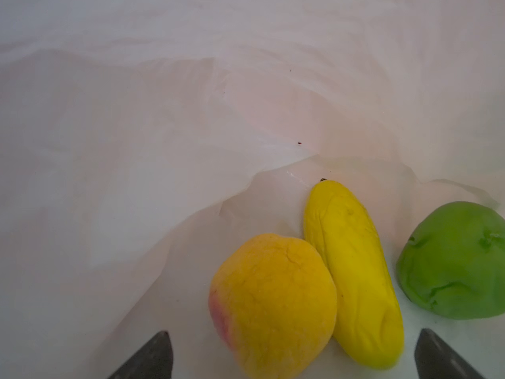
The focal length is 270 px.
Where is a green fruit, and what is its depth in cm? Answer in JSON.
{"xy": [470, 267], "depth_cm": 15.2}
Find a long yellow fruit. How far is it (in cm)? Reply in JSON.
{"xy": [340, 232], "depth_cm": 17.1}
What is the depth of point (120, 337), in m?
0.15
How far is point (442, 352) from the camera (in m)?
0.08
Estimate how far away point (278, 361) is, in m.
0.11
